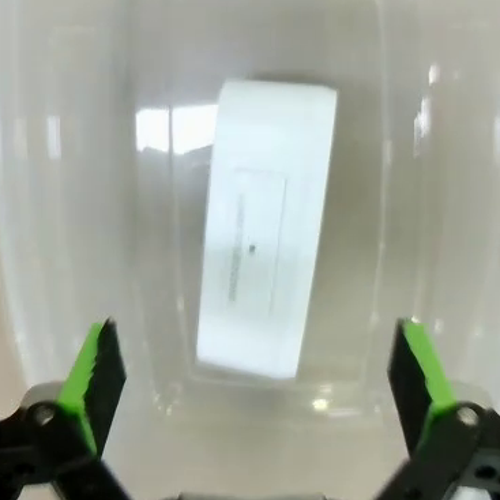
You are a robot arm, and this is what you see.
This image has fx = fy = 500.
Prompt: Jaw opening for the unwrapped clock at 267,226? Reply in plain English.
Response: Just about 48 millimetres.

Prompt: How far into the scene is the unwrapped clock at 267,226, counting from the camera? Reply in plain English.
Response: Looks like 203 millimetres.

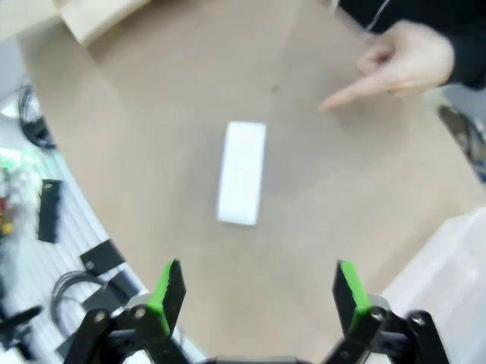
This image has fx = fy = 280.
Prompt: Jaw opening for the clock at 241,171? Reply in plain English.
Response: Just about 52 millimetres.

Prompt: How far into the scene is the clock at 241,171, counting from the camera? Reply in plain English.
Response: Looks like 340 millimetres.

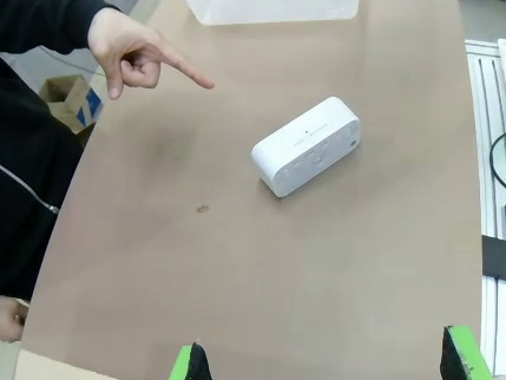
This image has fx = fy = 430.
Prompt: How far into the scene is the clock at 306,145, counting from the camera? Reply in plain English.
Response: Looks like 491 millimetres.

